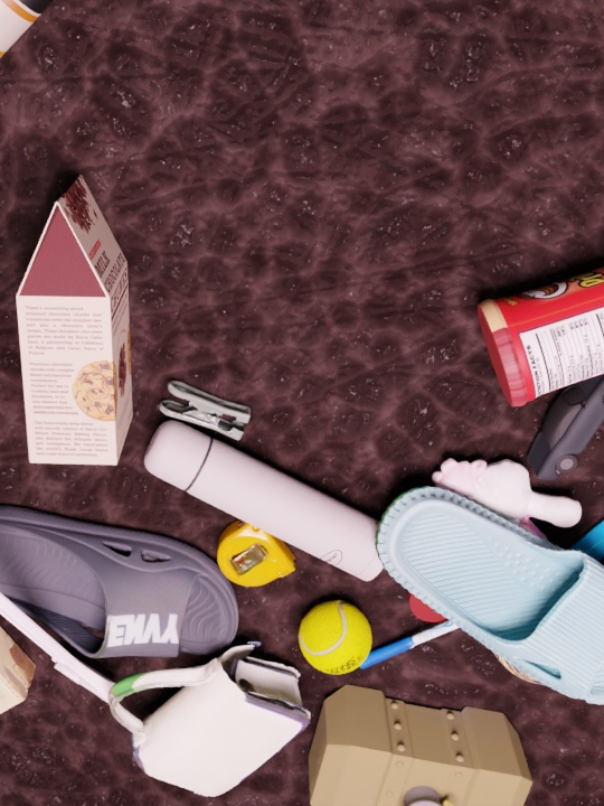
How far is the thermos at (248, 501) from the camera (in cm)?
88.1
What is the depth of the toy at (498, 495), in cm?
87.7
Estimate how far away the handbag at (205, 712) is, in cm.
95.1
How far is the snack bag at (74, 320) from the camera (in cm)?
80.4
